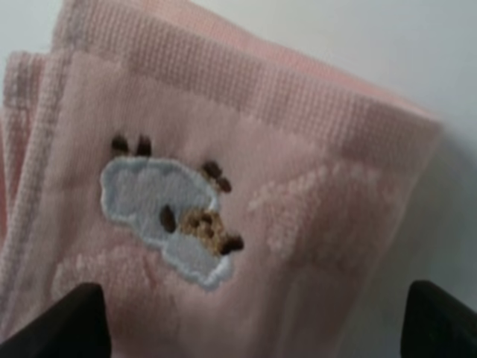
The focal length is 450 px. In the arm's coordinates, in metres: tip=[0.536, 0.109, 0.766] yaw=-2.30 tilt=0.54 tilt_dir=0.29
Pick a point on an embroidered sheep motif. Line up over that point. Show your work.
Embroidered sheep motif: at (173, 218)
Spot straight below the gripper: (254, 290)
Error right in the image ≈ -0.021 m
Error up in the image ≈ 0.019 m
Image right, in the arm's axes = (cos(yaw), sin(yaw)) = (cos(-2.30), sin(-2.30)) = (-0.666, -0.746)
Image up, in the arm's axes = (-sin(yaw), cos(yaw)) = (0.746, -0.666)
Move = error right * image right + error up * image up = -0.021 * (-0.666, -0.746) + 0.019 * (0.746, -0.666) = (0.028, 0.003) m
New position = tip + move = (0.536, 0.109) + (0.028, 0.003) = (0.564, 0.112) m
Length of the move = sqrt(0.028^2 + 0.003^2) = 0.028 m
Lined up before the move (within 0.02 m)? 0.028 >= 0.02, so no
